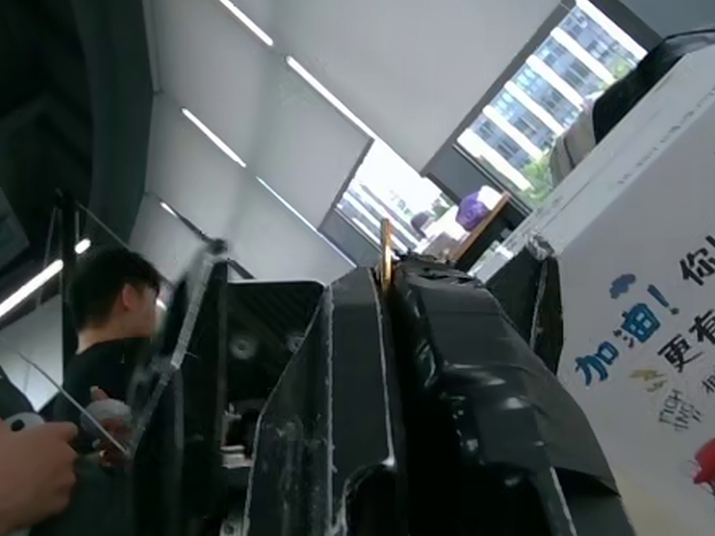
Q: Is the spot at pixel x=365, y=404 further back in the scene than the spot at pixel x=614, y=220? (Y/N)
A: N
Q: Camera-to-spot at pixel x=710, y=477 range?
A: 257 millimetres
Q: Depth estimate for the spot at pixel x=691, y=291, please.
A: 242 millimetres
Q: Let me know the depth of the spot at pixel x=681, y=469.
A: 258 millimetres
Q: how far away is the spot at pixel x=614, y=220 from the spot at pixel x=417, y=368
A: 197 millimetres
